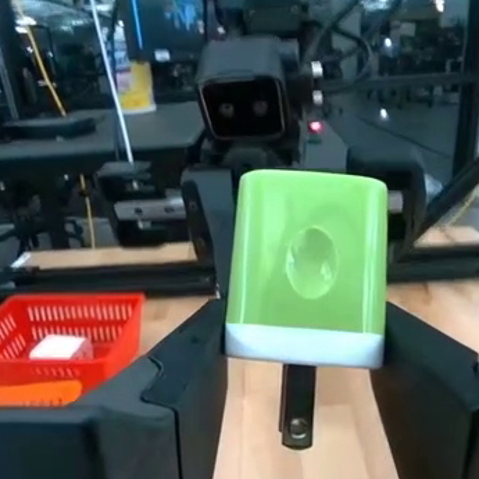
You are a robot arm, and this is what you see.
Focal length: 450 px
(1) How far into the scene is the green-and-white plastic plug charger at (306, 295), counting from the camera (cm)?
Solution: 8.6 cm.
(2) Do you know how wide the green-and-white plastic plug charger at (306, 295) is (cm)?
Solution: 3.0 cm.
